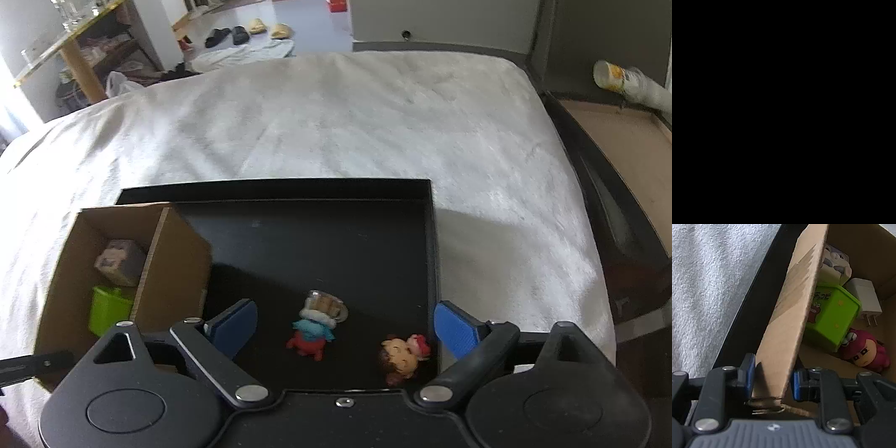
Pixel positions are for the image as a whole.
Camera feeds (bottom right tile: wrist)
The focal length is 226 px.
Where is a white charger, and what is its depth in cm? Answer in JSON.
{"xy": [866, 298], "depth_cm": 25.6}
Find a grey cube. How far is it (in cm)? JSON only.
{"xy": [836, 262], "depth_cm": 23.3}
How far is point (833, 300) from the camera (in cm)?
19.9
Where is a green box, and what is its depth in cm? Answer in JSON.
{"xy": [832, 318], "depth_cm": 19.5}
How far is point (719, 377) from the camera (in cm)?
8.9
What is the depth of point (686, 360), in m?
0.19
